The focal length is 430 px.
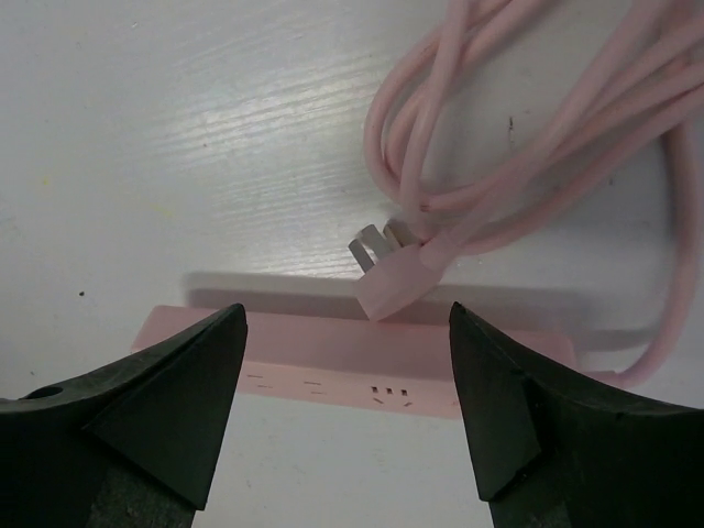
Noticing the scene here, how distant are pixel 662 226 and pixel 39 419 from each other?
0.639 ft

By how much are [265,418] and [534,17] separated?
0.24 m

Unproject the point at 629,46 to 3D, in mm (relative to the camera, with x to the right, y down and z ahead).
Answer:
(90, -72, 143)

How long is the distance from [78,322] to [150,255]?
0.271 feet

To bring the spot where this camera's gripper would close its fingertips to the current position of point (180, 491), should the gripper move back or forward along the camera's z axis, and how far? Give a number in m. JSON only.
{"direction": "back", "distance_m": 0.052}

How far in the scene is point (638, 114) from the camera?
14.7 centimetres

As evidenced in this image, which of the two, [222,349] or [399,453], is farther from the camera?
[399,453]

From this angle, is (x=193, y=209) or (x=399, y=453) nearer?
(x=193, y=209)

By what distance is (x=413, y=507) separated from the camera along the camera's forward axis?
25.8 cm

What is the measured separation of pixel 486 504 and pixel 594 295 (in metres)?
0.11

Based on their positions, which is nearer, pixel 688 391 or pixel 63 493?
pixel 63 493

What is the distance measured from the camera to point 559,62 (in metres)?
0.15

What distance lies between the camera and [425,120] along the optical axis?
151 millimetres

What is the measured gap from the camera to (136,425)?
7.9 centimetres

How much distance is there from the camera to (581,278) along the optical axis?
180 mm

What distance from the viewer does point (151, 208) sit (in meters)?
0.22

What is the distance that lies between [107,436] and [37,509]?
1.2 cm

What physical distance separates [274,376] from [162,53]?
0.493 feet

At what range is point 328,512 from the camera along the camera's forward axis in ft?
0.91

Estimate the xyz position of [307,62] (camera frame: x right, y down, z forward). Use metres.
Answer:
(-0.021, -0.080, 0.173)

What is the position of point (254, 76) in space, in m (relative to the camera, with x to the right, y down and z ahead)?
(-0.044, -0.078, 0.180)

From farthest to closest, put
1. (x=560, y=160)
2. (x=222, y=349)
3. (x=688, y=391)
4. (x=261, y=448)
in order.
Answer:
(x=261, y=448) → (x=688, y=391) → (x=560, y=160) → (x=222, y=349)

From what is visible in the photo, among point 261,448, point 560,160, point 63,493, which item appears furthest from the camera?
point 261,448

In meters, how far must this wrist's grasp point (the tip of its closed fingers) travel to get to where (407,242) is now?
0.06

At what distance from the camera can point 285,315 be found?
0.22 meters

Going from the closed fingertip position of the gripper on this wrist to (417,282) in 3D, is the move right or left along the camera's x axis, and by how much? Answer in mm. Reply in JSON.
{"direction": "right", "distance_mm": 29}

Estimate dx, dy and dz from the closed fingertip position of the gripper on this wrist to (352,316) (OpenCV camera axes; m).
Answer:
(0.001, 0.009, 0.066)
